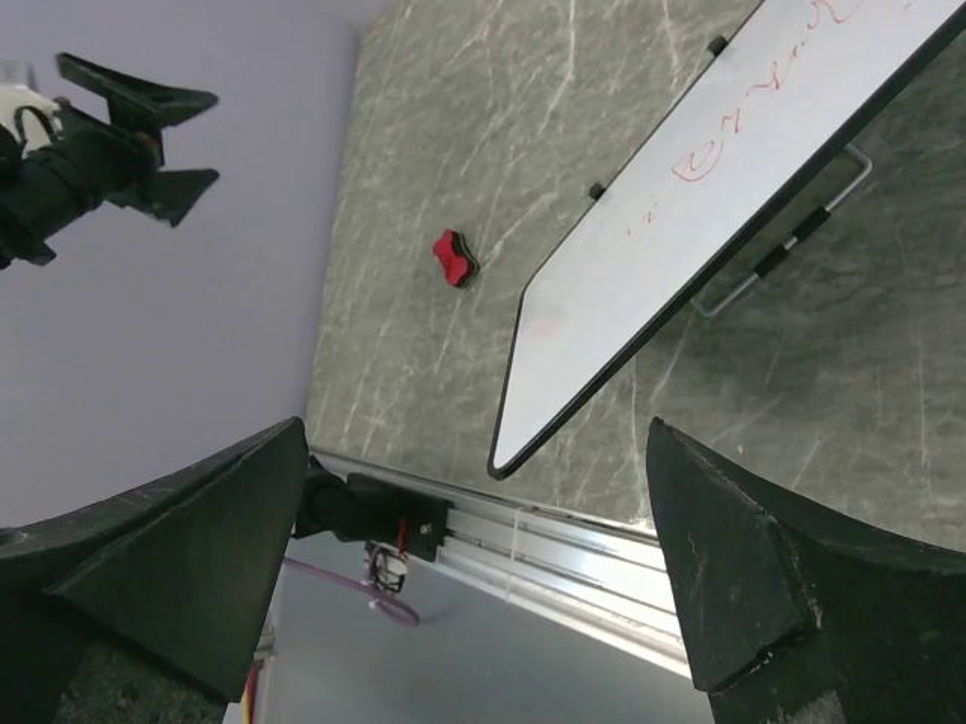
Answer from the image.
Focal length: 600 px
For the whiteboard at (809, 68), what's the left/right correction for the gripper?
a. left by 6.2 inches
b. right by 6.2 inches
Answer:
b. right by 6.2 inches
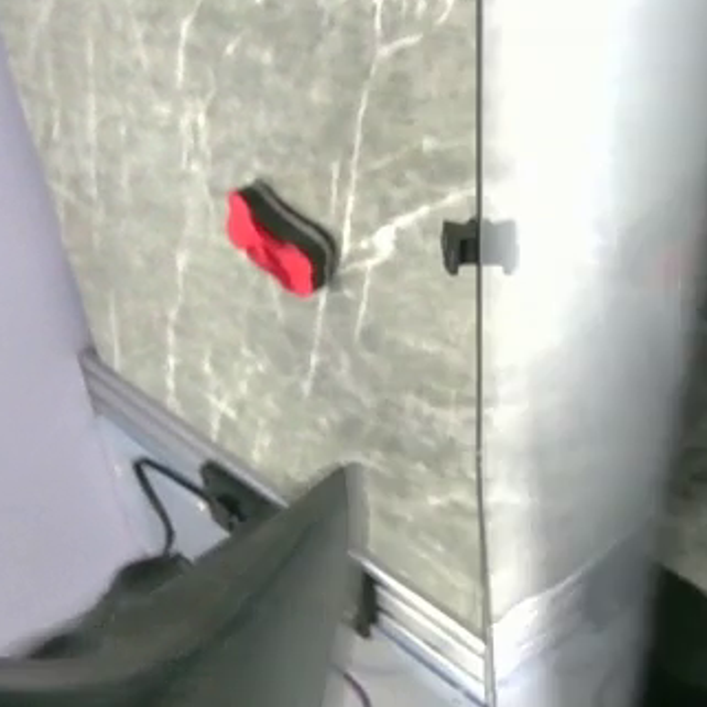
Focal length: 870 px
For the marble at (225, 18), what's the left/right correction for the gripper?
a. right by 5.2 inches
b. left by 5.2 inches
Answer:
b. left by 5.2 inches
